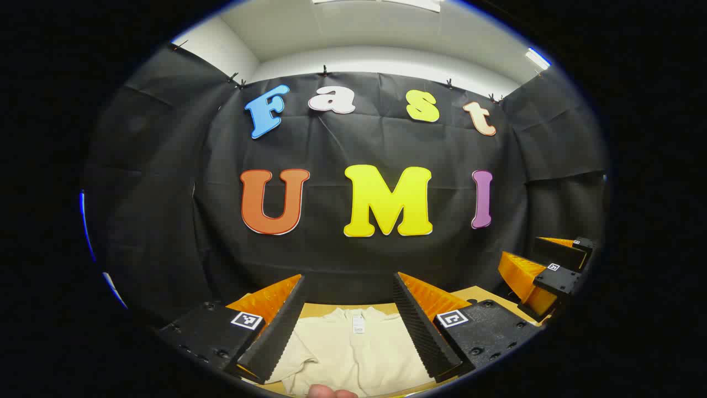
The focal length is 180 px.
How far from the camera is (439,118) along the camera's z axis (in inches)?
27.78

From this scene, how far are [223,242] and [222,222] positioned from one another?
10.5 centimetres

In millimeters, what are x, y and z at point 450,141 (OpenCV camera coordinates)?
(459, -322, 681)

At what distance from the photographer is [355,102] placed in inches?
27.40

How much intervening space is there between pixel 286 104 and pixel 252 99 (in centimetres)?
24.0

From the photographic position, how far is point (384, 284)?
64.5 centimetres

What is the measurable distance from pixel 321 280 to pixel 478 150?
0.97m

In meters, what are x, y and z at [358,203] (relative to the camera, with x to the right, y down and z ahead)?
(0.025, 0.005, 0.652)

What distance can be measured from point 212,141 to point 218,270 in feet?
2.32

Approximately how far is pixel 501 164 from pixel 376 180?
0.70 metres

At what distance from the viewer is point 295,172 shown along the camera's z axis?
2.164ft

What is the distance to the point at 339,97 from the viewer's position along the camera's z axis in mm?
689

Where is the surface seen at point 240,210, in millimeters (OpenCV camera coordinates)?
(-469, 37, 640)

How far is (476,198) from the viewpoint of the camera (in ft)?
2.11

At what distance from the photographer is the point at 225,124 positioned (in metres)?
0.64

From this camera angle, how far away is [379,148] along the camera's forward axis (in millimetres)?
679

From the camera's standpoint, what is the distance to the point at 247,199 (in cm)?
64.4

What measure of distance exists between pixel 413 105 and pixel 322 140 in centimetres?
48.8
